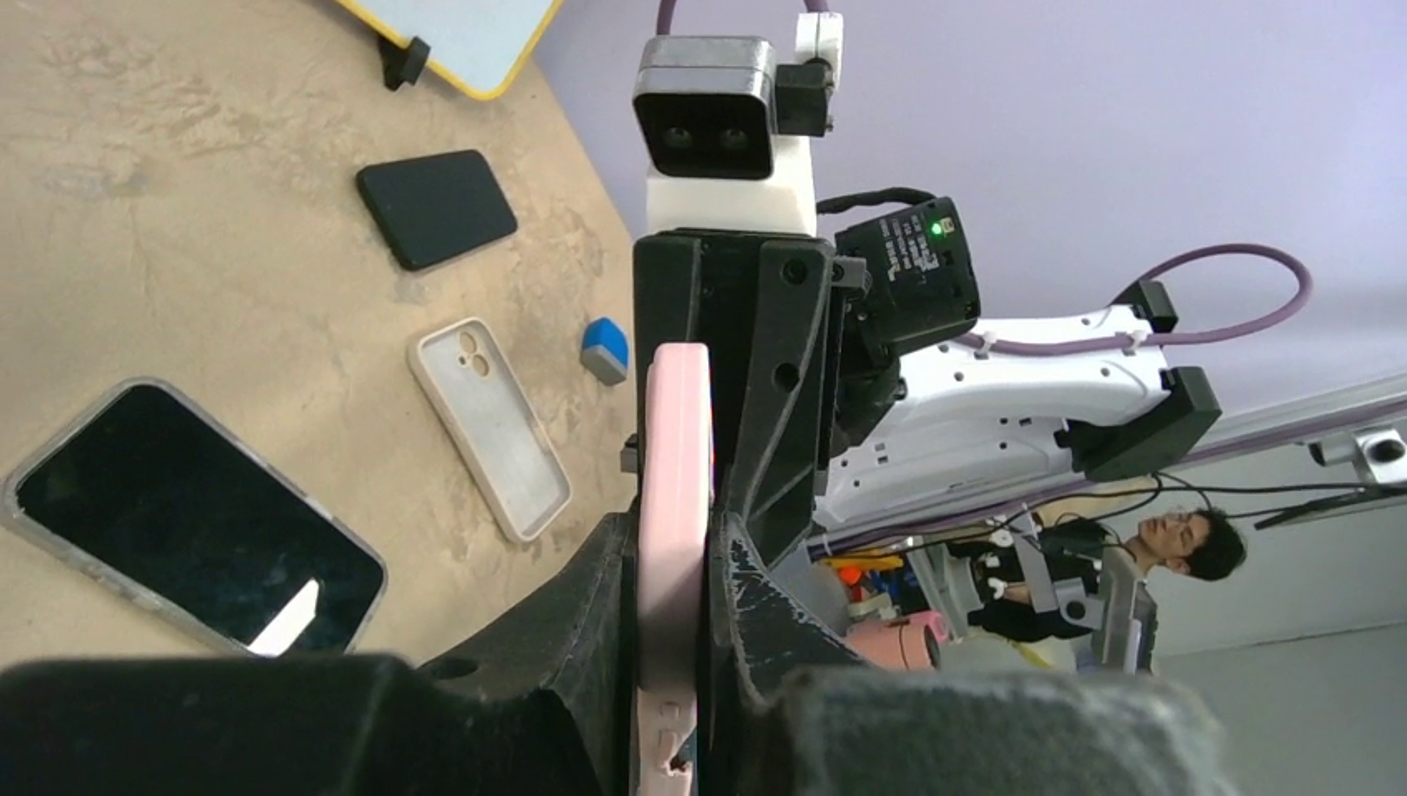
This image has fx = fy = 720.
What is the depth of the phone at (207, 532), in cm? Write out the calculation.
Real span: about 14.8 cm
Edges: (59, 434), (359, 634)
Apparent span = sqrt((359 - 59)^2 + (634 - 434)^2) = 361 px
Depth = focal length * real span / apparent span = 720 * 14.8 / 361 = 29.5 cm
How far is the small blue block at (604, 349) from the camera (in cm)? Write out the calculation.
Real span: about 5.9 cm
Edges: (604, 317), (604, 382)
Apparent span = 382 - 317 = 65 px
Depth = focal length * real span / apparent span = 720 * 5.9 / 65 = 65.4 cm
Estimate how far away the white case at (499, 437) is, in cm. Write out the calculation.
Real span: about 15.3 cm
Edges: (440, 330), (547, 524)
Apparent span = sqrt((547 - 440)^2 + (524 - 330)^2) = 222 px
Depth = focal length * real span / apparent span = 720 * 15.3 / 222 = 49.6 cm
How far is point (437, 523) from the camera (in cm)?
42.5
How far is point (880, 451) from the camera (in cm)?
53.6
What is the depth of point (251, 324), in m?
0.358
